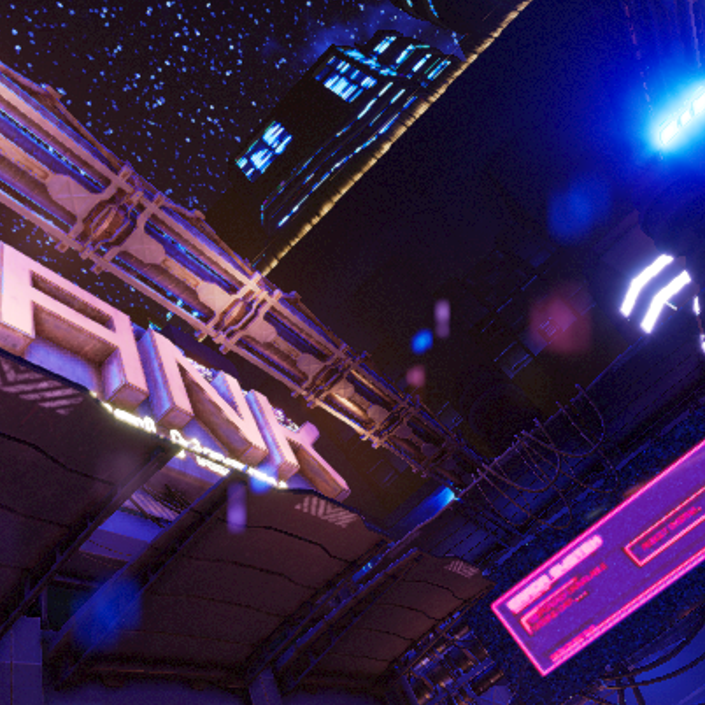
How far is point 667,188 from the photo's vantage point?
24.3m

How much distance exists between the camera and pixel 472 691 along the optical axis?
18621 millimetres

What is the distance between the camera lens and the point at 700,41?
75.7ft

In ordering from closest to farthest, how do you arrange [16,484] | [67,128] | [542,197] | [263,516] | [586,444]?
[16,484] < [263,516] < [67,128] < [586,444] < [542,197]

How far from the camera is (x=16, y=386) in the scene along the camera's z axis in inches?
212

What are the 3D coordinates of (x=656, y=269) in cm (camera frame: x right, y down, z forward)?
(2575, -684, 4813)

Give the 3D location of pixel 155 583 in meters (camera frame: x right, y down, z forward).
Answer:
(-2.75, 3.24, 7.59)

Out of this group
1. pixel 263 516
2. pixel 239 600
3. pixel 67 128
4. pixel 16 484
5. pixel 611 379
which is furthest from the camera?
pixel 611 379

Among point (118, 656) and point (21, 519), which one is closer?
point (21, 519)

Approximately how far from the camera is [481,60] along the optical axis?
266 ft

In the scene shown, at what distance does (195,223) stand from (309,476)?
908 centimetres

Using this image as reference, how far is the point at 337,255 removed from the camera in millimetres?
80556

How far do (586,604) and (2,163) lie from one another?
20.9 m

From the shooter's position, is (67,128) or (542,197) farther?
(542,197)

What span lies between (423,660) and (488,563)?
4.62m

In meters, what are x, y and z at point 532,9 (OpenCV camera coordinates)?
(24.26, -45.70, 79.80)

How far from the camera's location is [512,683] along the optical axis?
17.6 m

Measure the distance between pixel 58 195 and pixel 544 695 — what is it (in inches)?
808

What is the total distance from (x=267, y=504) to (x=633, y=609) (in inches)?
572

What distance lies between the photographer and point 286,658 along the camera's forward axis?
1127cm

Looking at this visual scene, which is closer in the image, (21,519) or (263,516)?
(21,519)

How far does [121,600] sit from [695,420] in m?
17.3

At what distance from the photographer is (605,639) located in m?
16.9
